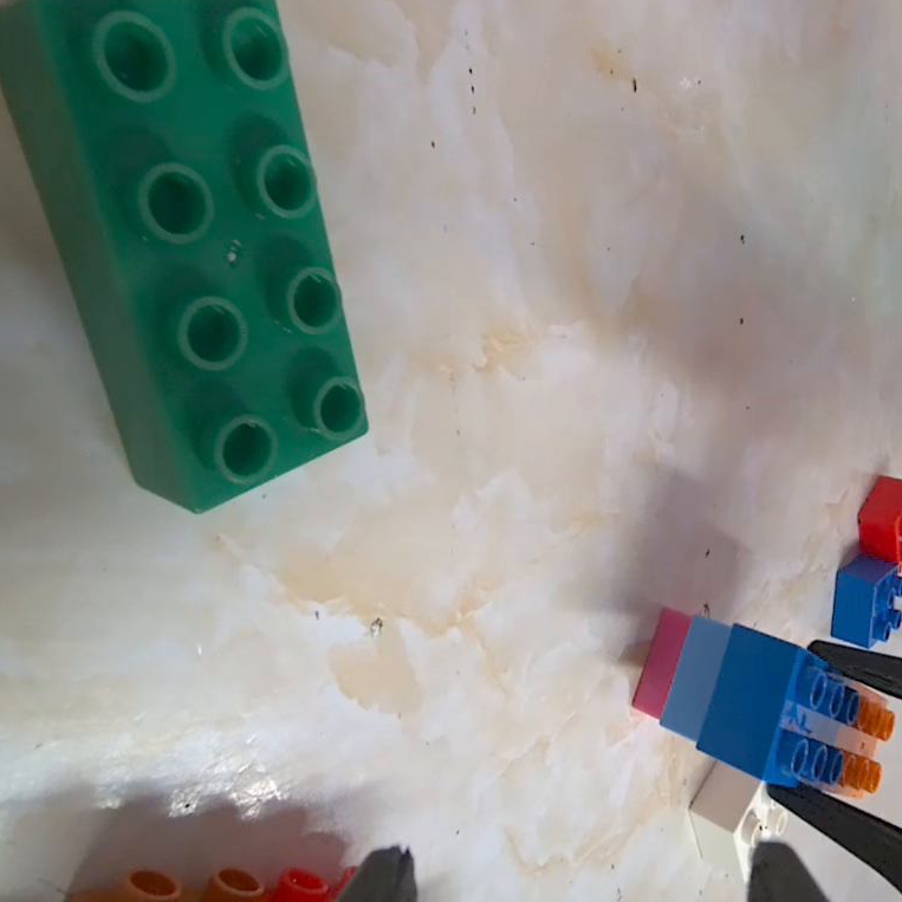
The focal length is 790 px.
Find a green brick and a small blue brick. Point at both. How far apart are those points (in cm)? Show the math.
Green brick: at (149, 84), depth ≈ 9.7 cm
Small blue brick: at (865, 591), depth ≈ 36.8 cm
Gap across the image ≈ 21.5 cm
Depth gap = 36.8 - 9.7 = 27.1 cm
Straight-line distance = √(gap across the image² + depth gap²) = √(21.5² + 27.1²) = 34.6 cm
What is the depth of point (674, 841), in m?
0.287
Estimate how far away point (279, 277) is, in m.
0.114
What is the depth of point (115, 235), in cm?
9.8
